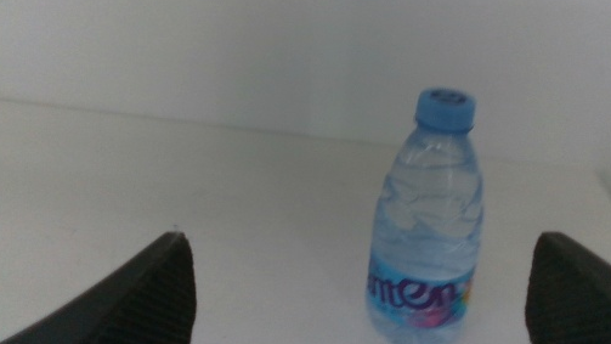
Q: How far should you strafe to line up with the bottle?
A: The arm's lateral step to align the jaws with the bottle is 4.9 cm to the right.
